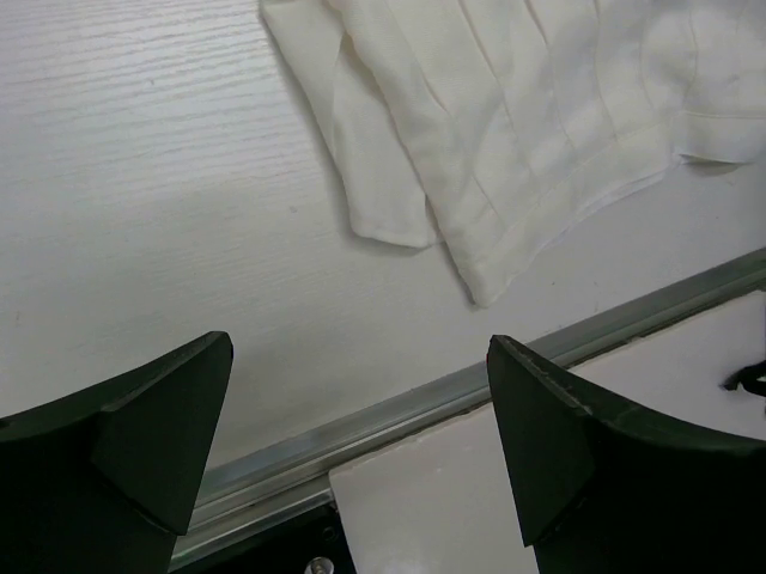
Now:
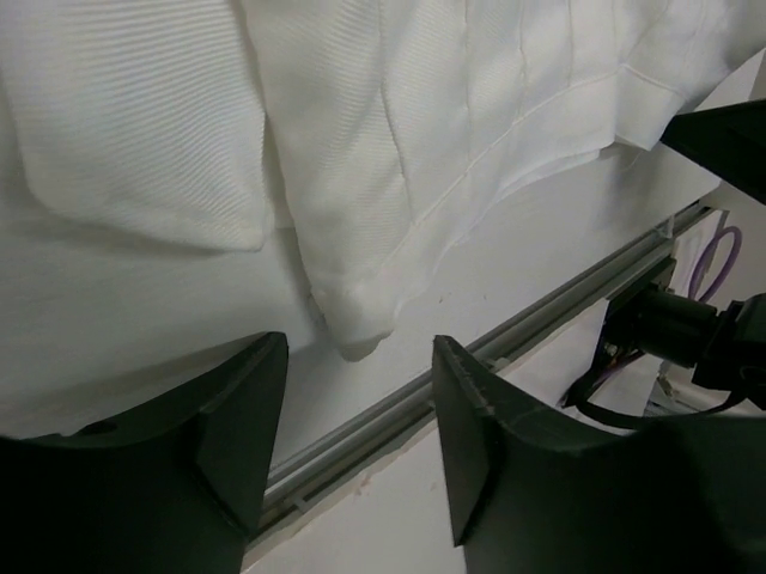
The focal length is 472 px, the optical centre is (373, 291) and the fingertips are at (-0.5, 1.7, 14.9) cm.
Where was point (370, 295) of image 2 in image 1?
[486, 270]
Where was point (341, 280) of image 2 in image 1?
[469, 262]
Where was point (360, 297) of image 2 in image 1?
[481, 271]
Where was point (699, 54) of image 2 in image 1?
[755, 87]
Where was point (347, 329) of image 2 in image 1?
[478, 290]
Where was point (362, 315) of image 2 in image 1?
[485, 282]
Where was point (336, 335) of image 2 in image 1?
[473, 294]
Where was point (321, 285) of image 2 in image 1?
[463, 267]
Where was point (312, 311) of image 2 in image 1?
[461, 282]
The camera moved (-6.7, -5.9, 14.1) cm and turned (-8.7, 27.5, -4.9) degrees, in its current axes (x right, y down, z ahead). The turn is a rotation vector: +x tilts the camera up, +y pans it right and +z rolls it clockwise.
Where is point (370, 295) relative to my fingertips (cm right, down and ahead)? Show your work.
Match in image 1: (486, 270)
Lens distortion: small
With the camera's turn undone = (486, 270) rotated by (8.7, -27.5, 4.9) degrees = (259, 196)
Disparity in x = 259 - 370 = -111 px
Pixels from centre = 259 - 373 = -114 px
Depth = (focal length · move right - pixels from centre · move ahead) / disparity = (472 · (-6.7) - (-114) · 14.1) / (-111) = (-3162.4 - (-1607.4)) / (-111) = -1555 / (-111) = 14.0 cm
Right of the camera = (x - centre x) · depth / focal length = (370 - 373) · 14.0 / 472 = -0.1 cm
Down from the camera = (y - centre y) · depth / focal length = (295 - 291) · 14.0 / 472 = 0.1 cm
From the fingertips = (right, down, depth) - fingertips = (-0.1, 0.1, 14.0) - (-0.5, 1.7, 14.9) = (0.4, -1.6, -0.9) cm
Between the fingers? maybe
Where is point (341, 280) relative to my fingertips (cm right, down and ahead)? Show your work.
Match in image 1: (469, 262)
Lens distortion: small
With the camera's turn undone = (469, 262) rotated by (8.7, -27.5, 4.9) degrees = (243, 185)
Disparity in x = 243 - 341 = -98 px
Pixels from centre = 243 - 373 = -130 px
Depth = (focal length · move right - pixels from centre · move ahead) / disparity = (472 · (-6.7) - (-130) · 14.1) / (-98) = (-3162.4 - (-1833)) / (-98) = -1329.4 / (-98) = 13.6 cm
Right of the camera = (x - centre x) · depth / focal length = (341 - 373) · 13.6 / 472 = -0.9 cm
Down from the camera = (y - centre y) · depth / focal length = (280 - 291) · 13.6 / 472 = -0.3 cm
From the fingertips = (right, down, depth) - fingertips = (-0.9, -0.3, 13.6) - (-0.5, 1.7, 14.9) = (-0.4, -2.0, -1.3) cm
Between the fingers? no
